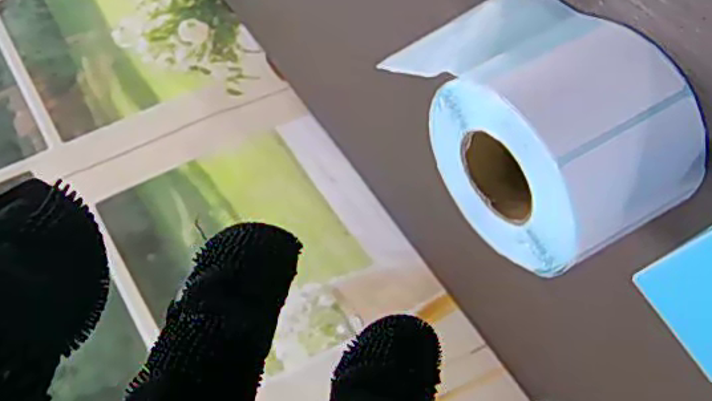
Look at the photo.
Prompt: When you look at this picture and think about how far things are from the camera, which would you say is nearer, pixel x=80, y=170 or pixel x=546, y=230?
Response: pixel x=546, y=230

Prompt: What's the z-distance of pixel x=169, y=238 from the camera? No need to be exact.
Response: about 56 cm

Prompt: Which one is closer to the lens, pixel x=272, y=137 or pixel x=707, y=318, in this image?
Response: pixel x=707, y=318

